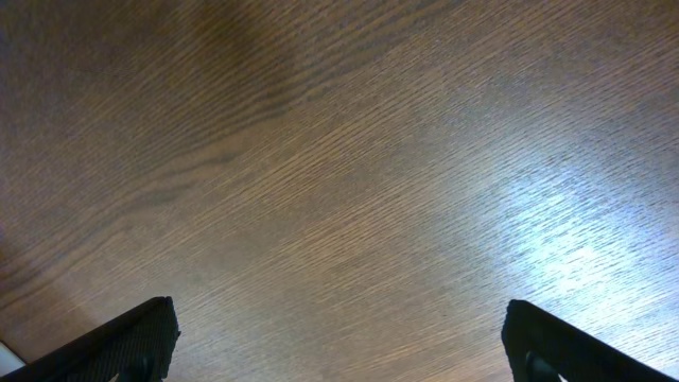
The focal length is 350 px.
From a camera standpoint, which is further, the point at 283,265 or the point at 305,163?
the point at 283,265

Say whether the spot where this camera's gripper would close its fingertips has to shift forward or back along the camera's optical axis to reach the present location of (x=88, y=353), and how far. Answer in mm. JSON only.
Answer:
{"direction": "back", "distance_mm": 31}

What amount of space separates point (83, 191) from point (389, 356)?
25.3 cm

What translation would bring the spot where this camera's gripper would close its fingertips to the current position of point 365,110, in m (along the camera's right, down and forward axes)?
(0.017, -0.082, 0.110)

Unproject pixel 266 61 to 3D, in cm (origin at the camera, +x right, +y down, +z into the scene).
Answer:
(-4.1, -7.5, 20.1)

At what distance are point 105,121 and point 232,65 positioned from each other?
9.6cm

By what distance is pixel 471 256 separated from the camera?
22.7 cm

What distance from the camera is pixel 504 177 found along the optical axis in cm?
20.9

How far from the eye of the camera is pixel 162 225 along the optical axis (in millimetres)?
243

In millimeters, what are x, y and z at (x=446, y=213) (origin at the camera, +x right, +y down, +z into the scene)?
(70, 15, 220)

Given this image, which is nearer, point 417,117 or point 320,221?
point 417,117

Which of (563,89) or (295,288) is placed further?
(295,288)

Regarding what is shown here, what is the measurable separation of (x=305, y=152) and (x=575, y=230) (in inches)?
6.98

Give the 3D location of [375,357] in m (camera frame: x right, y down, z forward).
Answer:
(0.029, 0.127, 0.261)

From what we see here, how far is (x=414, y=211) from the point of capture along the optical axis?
0.221 meters

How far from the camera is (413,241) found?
0.748ft

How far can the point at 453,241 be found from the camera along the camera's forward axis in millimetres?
225

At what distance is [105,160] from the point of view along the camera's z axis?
232 mm

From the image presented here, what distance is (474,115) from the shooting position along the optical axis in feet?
0.654

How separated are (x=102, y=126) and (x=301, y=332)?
20.0 centimetres

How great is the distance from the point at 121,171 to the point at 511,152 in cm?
25.3

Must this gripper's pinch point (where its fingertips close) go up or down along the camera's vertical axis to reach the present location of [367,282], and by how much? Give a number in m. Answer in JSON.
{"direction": "down", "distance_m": 0.030}

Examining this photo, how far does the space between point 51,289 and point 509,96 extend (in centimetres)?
36.0

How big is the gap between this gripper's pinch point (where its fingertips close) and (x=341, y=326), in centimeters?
17.4

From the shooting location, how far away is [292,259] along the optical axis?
241mm
